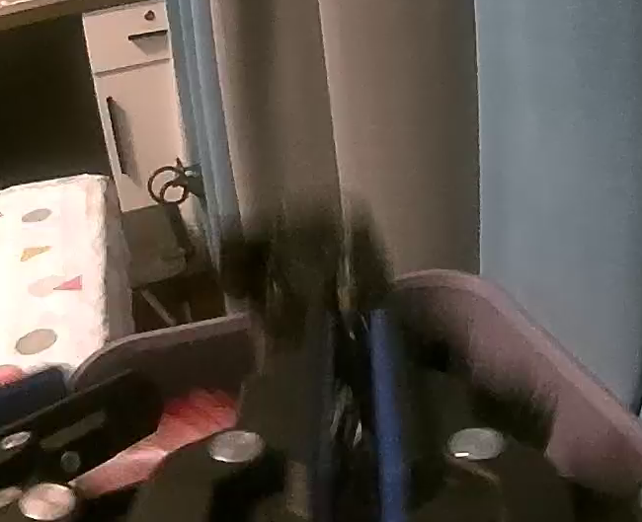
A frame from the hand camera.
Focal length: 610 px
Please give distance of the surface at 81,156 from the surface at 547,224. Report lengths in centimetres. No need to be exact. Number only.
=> 148
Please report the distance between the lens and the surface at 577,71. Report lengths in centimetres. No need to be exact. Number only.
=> 21
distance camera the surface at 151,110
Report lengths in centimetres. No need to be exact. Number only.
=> 140
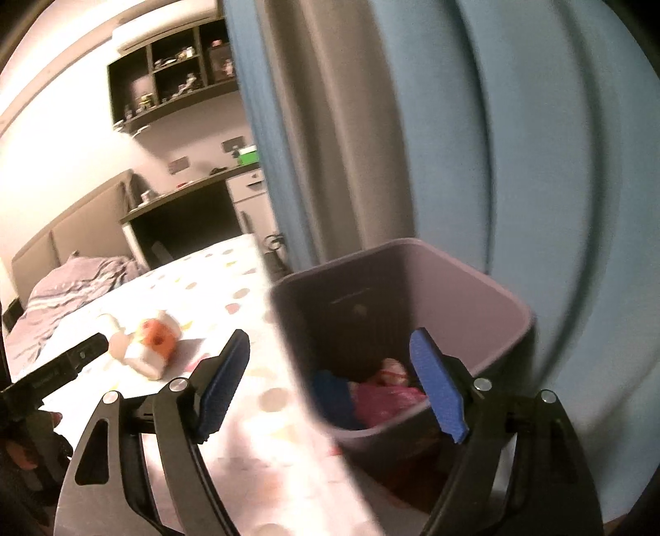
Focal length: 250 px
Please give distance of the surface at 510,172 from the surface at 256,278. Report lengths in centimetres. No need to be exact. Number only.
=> 42
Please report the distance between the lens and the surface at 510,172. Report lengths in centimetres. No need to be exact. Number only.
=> 17
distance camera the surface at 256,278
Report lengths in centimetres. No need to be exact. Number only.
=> 45
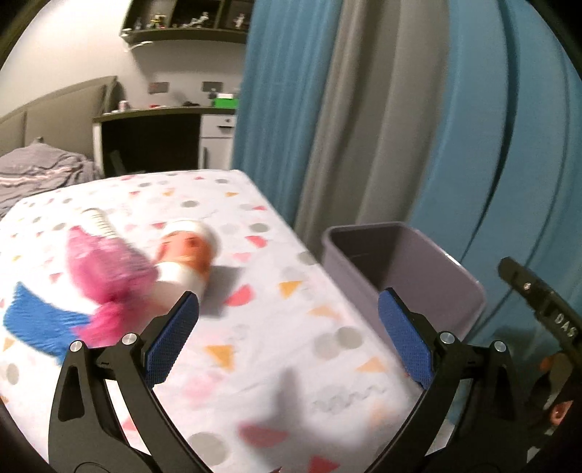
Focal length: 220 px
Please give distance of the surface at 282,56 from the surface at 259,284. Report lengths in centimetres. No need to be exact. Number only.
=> 79
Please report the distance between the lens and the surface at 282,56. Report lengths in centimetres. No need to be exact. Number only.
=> 63
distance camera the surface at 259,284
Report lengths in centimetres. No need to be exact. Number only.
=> 26
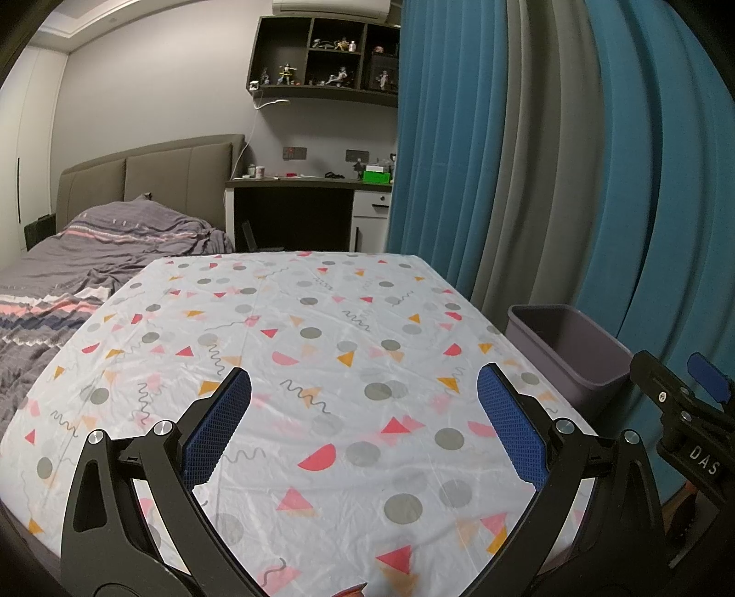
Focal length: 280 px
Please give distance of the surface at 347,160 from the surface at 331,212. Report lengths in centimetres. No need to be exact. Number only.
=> 59
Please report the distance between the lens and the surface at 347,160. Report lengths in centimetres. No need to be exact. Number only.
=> 190
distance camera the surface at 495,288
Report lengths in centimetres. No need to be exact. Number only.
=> 66
